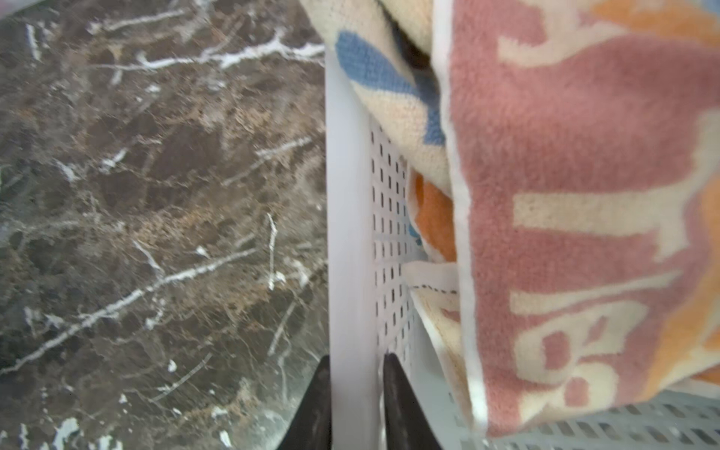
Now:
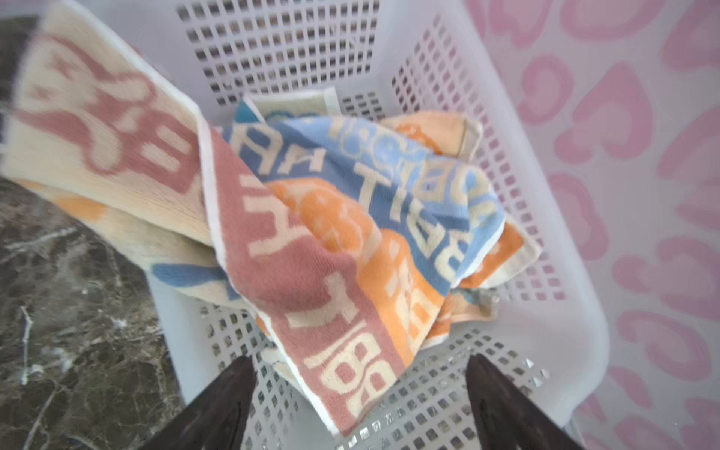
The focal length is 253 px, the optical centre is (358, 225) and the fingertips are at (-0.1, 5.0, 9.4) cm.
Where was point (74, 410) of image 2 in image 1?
[309, 326]
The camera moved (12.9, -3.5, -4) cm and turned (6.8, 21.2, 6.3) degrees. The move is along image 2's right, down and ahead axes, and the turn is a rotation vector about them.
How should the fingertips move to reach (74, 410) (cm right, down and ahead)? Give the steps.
Same point in image 1: (309, 326)
Lens distortion: small
Corrected for the turn = (309, 326) rotated by (-6.8, -21.2, -6.3) degrees = (209, 394)
Shift in x = 209 - 74 = 135 px
Pixels from centre = 209 - 358 = -149 px
Depth = (focal length × move right - pixels from centre × move ahead) / shift = (253 × 12.9 - (-149) × (-4)) / 135 = (3263.7 - 596) / 135 = 2667.7 / 135 = 19.8 cm
Right of the camera ≈ -22.4 cm
Down from the camera ≈ 13.7 cm
Offset = (right, down, depth) - fingertips = (-22.4, 13.7, 19.8) - (-0.1, 5.0, 9.4) = (-22.3, 8.7, 10.4) cm
Would the fingertips close on that exact spot? no
